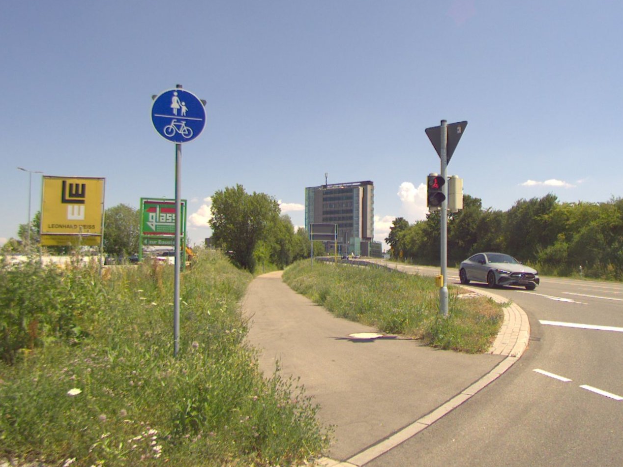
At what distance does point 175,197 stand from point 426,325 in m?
13.6

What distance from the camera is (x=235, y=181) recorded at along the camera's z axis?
4509 centimetres

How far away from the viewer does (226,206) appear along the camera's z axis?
45.4 m

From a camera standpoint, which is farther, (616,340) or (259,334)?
(259,334)

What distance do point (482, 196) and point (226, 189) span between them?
4346 cm

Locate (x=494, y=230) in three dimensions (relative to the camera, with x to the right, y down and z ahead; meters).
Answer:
(22.45, -0.40, 58.69)

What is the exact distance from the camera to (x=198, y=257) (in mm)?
25209

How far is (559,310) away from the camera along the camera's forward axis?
433 inches

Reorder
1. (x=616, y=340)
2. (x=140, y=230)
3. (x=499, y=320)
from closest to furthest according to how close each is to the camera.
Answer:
(x=616, y=340), (x=499, y=320), (x=140, y=230)

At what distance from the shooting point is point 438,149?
881 centimetres

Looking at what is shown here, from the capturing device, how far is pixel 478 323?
8396 mm

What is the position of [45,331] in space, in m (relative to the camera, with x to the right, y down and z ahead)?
(-3.36, 1.20, 6.36)

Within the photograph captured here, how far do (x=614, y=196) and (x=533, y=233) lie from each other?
8806 mm

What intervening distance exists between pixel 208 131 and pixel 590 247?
145 ft

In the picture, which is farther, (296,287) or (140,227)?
(296,287)

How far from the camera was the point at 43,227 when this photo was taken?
35.5 ft

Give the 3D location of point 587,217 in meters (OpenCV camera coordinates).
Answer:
(25.88, -1.51, 44.32)

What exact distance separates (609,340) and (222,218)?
147ft

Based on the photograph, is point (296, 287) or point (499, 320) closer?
point (499, 320)

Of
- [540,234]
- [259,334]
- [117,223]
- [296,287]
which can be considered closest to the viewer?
[259,334]

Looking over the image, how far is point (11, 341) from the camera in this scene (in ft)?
17.8

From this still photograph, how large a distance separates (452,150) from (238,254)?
3905cm

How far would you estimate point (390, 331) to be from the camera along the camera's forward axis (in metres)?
9.48
